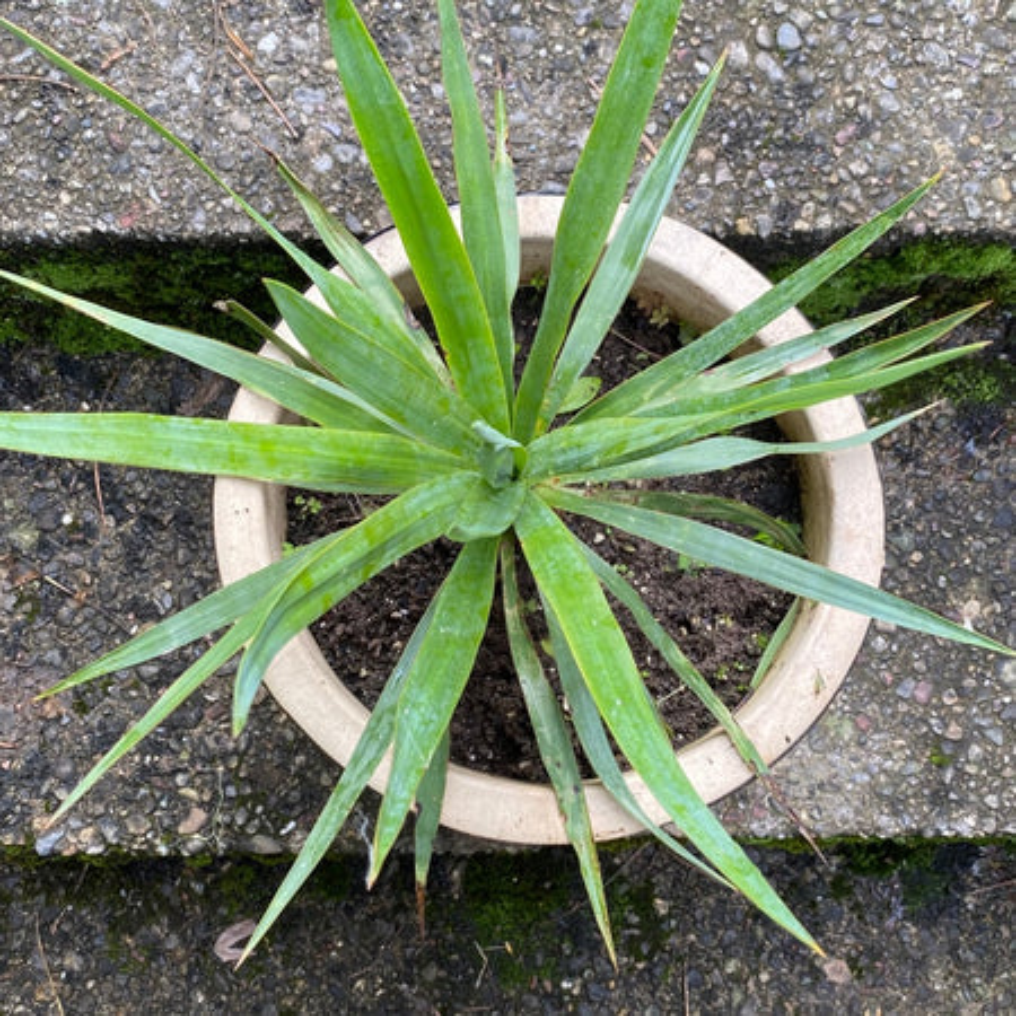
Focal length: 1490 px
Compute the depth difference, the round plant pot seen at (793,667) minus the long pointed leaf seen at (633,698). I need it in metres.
0.212 m
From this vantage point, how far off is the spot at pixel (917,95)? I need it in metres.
1.010 m
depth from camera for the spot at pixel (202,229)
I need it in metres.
1.005 m
